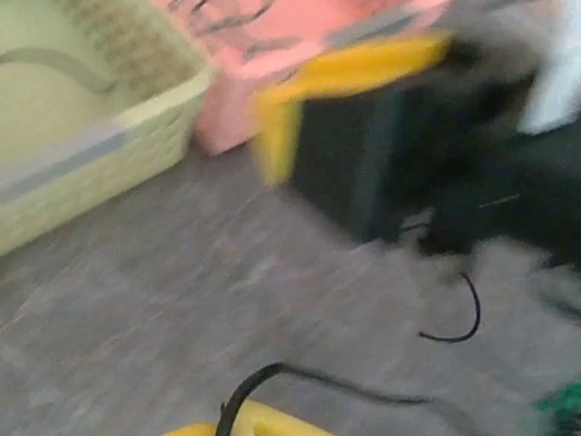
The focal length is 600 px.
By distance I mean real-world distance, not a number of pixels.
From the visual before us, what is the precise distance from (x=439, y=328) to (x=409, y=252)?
0.052 metres

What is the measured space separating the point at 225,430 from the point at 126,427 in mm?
235

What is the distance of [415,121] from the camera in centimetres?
19.2

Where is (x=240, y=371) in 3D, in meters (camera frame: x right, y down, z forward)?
(-0.027, 0.083, 0.318)

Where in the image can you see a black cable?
(340, 382)

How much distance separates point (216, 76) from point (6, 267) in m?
0.160

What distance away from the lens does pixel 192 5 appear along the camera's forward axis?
1.538 feet

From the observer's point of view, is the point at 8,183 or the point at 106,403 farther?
the point at 106,403

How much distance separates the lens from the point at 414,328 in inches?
14.20

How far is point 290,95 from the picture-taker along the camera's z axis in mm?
205

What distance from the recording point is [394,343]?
352mm

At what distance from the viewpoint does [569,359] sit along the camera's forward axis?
0.374 metres

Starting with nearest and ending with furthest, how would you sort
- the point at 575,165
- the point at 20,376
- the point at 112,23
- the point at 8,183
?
the point at 575,165 → the point at 8,183 → the point at 20,376 → the point at 112,23

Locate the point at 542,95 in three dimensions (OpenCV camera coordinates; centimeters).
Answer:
(7.5, -3.7, 18.9)

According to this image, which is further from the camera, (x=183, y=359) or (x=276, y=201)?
(x=276, y=201)

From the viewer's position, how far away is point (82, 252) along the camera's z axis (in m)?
0.333

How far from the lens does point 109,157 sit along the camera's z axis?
31.3 centimetres

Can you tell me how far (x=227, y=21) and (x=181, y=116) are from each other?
162mm
